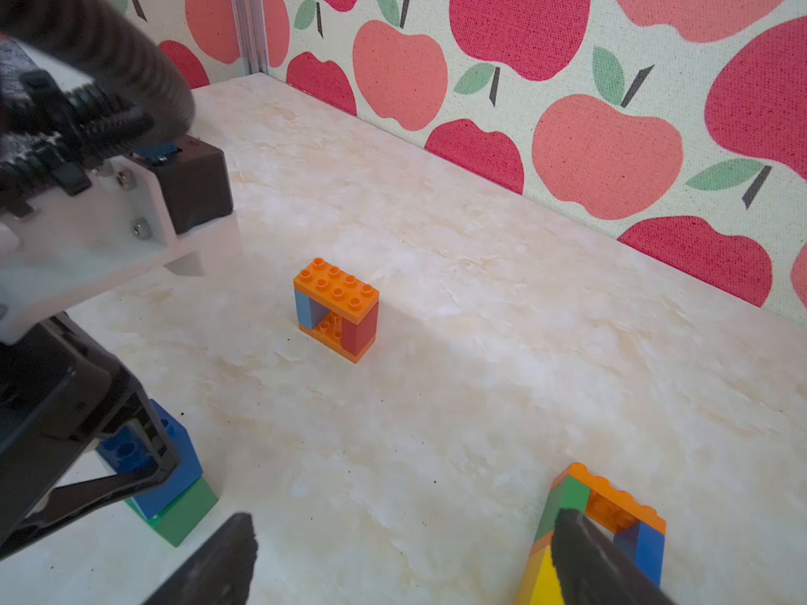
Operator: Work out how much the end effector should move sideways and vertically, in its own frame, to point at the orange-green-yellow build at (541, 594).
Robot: right by 7.7 cm, then down by 13.3 cm
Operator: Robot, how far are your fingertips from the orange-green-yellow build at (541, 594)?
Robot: 16.6 cm
